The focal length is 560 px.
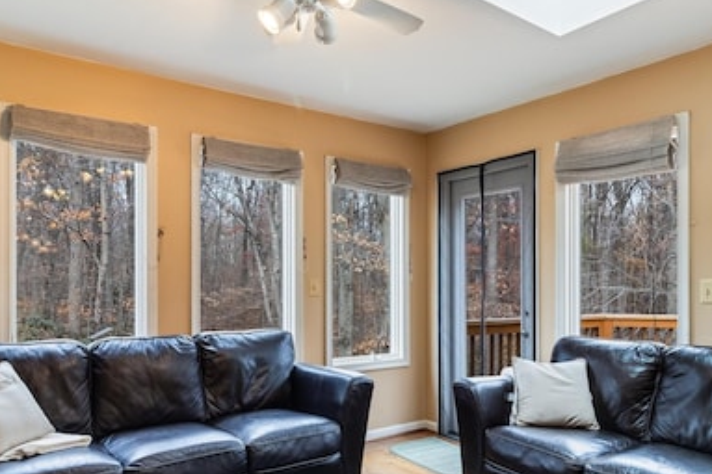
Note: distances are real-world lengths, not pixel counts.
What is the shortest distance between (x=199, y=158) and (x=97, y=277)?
966 millimetres

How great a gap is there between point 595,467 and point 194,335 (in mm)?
2303

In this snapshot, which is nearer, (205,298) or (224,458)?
(224,458)

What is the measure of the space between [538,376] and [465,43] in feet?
5.95

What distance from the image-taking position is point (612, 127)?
11.4 ft

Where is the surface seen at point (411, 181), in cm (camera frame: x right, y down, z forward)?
(45, -44, 464)

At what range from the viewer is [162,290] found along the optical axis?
3428mm

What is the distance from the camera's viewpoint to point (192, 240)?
356cm

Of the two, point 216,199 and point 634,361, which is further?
point 216,199

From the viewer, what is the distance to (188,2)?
8.79 ft

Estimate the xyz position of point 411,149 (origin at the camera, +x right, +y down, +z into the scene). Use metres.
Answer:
(0.46, -0.70, 4.73)

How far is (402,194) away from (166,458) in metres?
2.85

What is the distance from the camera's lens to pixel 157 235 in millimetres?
3426

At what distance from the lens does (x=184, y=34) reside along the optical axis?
300 cm

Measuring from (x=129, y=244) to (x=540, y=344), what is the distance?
274cm

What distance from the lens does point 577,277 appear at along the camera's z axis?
368 centimetres

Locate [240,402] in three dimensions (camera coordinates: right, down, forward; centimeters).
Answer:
(-68, 98, 320)

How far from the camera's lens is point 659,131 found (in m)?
3.21

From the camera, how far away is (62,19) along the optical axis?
284 centimetres

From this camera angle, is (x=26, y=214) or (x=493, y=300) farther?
(x=493, y=300)

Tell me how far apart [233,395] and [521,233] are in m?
2.27

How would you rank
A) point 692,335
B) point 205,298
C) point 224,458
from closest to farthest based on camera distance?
point 224,458
point 692,335
point 205,298

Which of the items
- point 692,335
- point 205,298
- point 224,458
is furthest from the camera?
point 205,298
